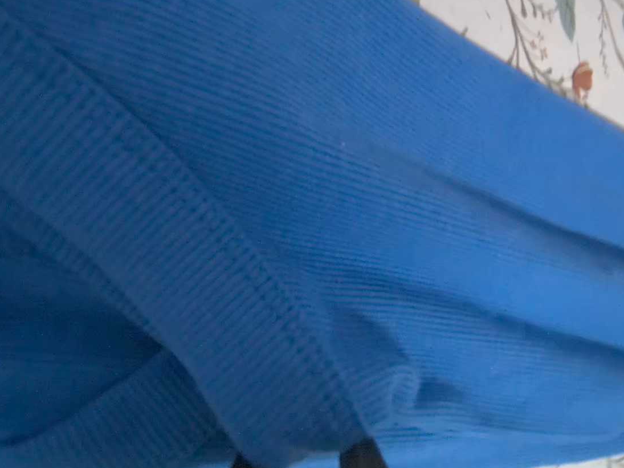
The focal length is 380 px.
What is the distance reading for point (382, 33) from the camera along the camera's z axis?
0.10m

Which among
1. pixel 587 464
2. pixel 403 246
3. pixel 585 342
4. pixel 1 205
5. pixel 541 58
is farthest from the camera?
pixel 587 464

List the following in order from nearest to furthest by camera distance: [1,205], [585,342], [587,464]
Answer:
[1,205], [585,342], [587,464]

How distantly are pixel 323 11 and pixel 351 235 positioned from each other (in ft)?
0.18

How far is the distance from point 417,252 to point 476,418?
0.06 meters

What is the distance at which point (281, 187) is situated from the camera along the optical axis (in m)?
0.09

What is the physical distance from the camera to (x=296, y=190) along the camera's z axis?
94mm

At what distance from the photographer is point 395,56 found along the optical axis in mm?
107

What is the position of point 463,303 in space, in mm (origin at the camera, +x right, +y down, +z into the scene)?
(49, 21, 124)

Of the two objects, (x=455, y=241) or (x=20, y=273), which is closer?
(x=20, y=273)

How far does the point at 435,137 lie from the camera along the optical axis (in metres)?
0.12

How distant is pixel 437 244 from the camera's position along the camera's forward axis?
11.4 cm

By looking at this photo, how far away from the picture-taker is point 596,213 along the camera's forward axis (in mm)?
151

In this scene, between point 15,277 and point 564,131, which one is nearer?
point 15,277

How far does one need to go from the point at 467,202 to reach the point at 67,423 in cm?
11.8

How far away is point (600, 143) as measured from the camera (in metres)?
0.14

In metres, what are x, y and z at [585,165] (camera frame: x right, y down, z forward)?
(0.104, -0.025, 0.144)

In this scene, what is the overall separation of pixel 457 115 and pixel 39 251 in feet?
0.38

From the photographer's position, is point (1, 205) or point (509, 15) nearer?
point (1, 205)

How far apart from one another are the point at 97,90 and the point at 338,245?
64mm

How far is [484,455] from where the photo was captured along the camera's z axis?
0.15m

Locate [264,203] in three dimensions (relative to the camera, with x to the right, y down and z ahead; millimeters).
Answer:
(-12, -7, 93)
